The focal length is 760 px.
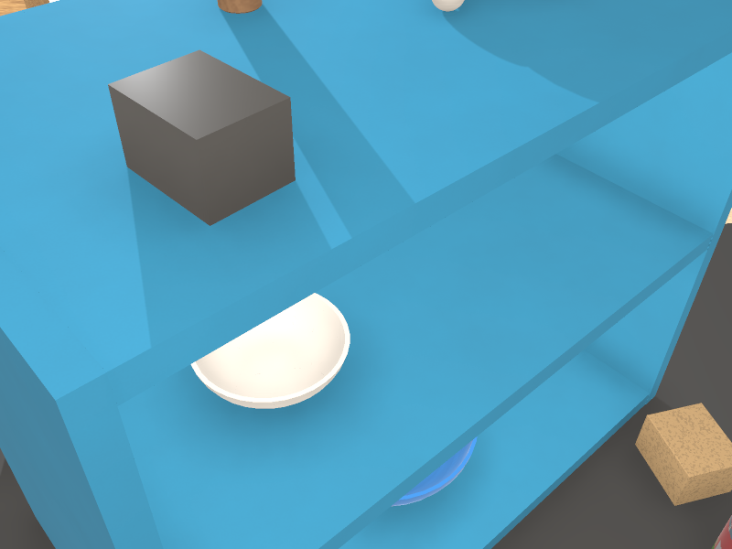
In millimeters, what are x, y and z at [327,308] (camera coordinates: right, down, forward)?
(-25, 22, 486)

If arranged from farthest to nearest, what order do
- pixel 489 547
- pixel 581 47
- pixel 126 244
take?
pixel 489 547 → pixel 581 47 → pixel 126 244

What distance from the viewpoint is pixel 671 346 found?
26.73 inches

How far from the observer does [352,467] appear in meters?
0.43

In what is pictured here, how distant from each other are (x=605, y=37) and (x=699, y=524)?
43.1 centimetres

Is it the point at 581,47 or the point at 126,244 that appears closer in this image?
the point at 126,244

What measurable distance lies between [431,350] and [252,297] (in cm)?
25.7

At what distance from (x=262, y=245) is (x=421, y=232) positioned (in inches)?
12.86

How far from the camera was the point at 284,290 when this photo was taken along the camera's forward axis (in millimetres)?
264

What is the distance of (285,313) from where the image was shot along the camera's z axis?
500mm

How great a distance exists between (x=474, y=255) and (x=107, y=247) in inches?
13.54

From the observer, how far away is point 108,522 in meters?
0.26

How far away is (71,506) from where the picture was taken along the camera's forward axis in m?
0.33

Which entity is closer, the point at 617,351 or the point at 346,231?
the point at 346,231

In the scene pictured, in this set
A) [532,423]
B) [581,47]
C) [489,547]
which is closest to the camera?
[581,47]

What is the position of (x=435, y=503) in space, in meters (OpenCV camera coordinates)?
(0.057, 0.189, 0.627)

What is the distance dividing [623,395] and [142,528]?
54.5 cm

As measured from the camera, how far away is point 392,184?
0.988 feet

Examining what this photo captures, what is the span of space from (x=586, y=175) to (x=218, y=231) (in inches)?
17.69

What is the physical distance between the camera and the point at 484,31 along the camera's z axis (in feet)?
1.34

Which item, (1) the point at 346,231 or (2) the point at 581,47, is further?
(2) the point at 581,47

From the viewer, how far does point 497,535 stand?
607 millimetres

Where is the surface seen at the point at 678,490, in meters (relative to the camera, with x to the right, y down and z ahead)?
(0.261, 0.181, 0.636)
